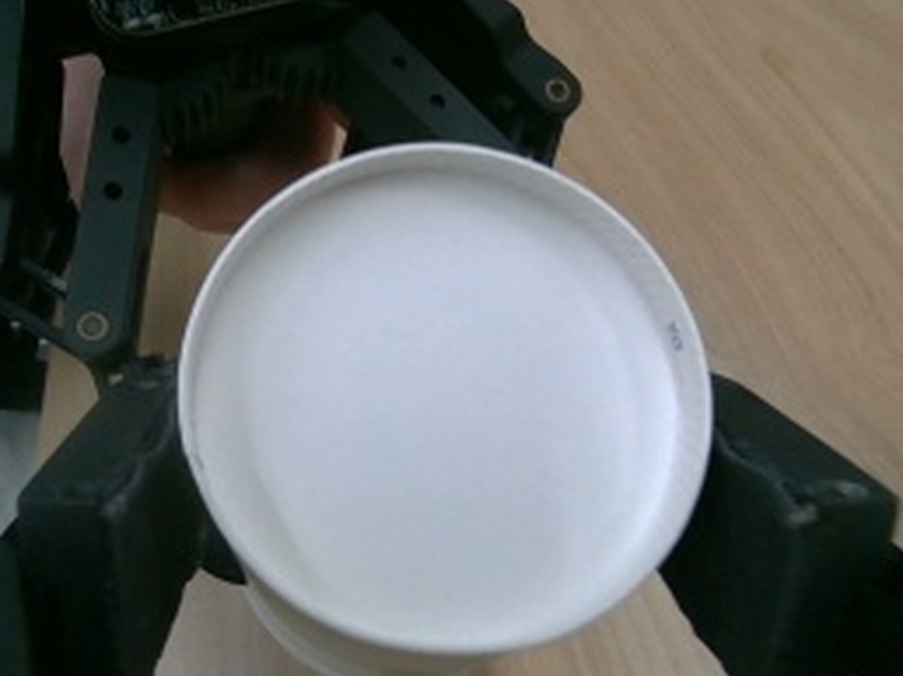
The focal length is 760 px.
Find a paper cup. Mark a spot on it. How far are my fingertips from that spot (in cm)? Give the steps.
Where the fingertips would meet: pixel (415, 418), depth ≈ 11.2 cm
Paper cup: pixel (446, 404), depth ≈ 7.5 cm
Forward = object depth - fingertip depth = 7.5 - 11.2 = -3.7 cm
Right of the fingertips ≈ 0.0 cm
Down from the fingertips ≈ -0.4 cm
Straight-line distance = sqrt(forward^2 + right^2 + down^2) = sqrt((-3.7)^2 + 0.0^2 + (-0.4)^2) = 3.7 cm
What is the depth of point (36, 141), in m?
0.139
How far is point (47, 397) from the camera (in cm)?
32.9
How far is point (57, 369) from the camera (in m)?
0.338
